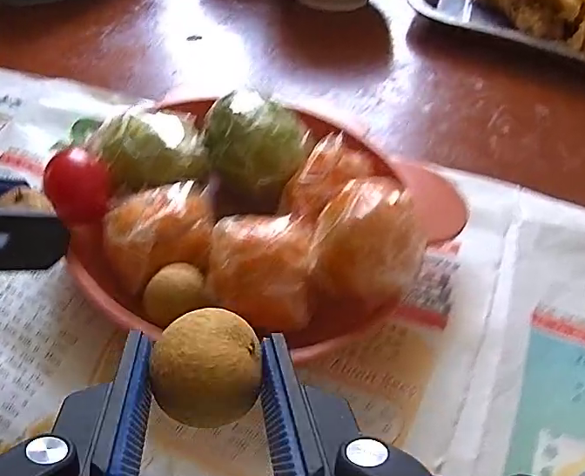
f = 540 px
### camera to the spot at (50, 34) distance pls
About 38.0 centimetres.

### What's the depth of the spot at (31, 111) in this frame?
About 29.0 centimetres.

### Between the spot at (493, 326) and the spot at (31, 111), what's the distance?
About 27.7 centimetres.

